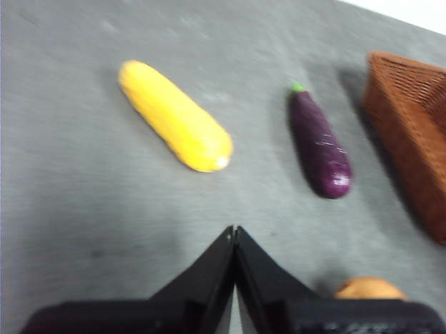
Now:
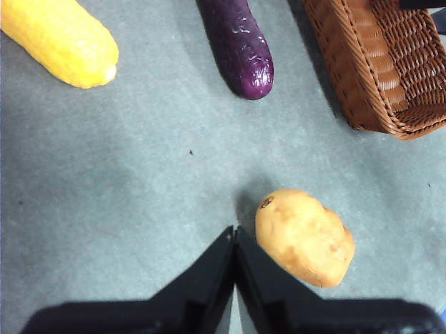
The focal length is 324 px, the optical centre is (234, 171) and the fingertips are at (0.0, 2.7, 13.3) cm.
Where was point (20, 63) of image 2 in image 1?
[159, 151]
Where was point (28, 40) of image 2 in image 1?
[170, 134]
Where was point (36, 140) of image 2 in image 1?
[160, 203]
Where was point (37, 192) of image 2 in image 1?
[152, 241]
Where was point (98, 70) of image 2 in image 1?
[215, 157]
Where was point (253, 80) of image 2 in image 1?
[331, 179]
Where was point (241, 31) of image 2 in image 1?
[323, 142]
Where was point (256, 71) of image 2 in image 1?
[334, 173]
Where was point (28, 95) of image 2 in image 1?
[160, 172]
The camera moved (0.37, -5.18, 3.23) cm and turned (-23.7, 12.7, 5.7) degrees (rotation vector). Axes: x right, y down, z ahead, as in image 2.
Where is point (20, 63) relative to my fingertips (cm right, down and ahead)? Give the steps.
In image 1: (159, 151)
Lens distortion: small
With the camera's turn undone = (159, 151) rotated by (23.7, -12.7, -5.7) degrees = (52, 9)
Parallax in y = 9 - 63 = -54 px
Pixels from centre = 9 - 171 = -162 px
Depth = (focal length * move down - pixels from centre * move ahead) / parallax = (324 * (-5.18) - (-162) * 3.23) / (-54) = (-1678.32 - (-523.26)) / (-54) = -1155.06 / (-54) = 21.4 cm
Right of the camera = (x - centre x) * depth / focal length = (20 - 234) * 21.4 / 324 = -14.1 cm
Down from the camera = (y - centre y) * depth / focal length = (63 - 171) * 21.4 / 324 = -7.1 cm
From the fingertips = (right, down, depth) - fingertips = (-14.1, -7.1, 21.4) - (0.0, 2.7, 13.3) = (-14.1, -9.8, 8.1) cm
Between the fingers? no
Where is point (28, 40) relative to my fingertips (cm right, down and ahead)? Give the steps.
In image 1: (170, 134)
Lens distortion: small
With the camera's turn undone = (170, 134) rotated by (23.7, -12.7, -5.7) degrees = (61, -15)
Parallax in y = -15 - 40 = -55 px
Pixels from centre = -15 - 171 = -186 px
Depth = (focal length * move down - pixels from centre * move ahead) / parallax = (324 * (-5.18) - (-186) * 3.23) / (-55) = (-1678.32 - (-600.78)) / (-55) = -1077.54 / (-55) = 19.6 cm
Right of the camera = (x - centre x) * depth / focal length = (28 - 234) * 19.6 / 324 = -12.5 cm
Down from the camera = (y - centre y) * depth / focal length = (40 - 171) * 19.6 / 324 = -7.9 cm
From the fingertips = (right, down, depth) - fingertips = (-12.5, -7.9, 19.6) - (0.0, 2.7, 13.3) = (-12.5, -10.6, 6.3) cm
Between the fingers? no
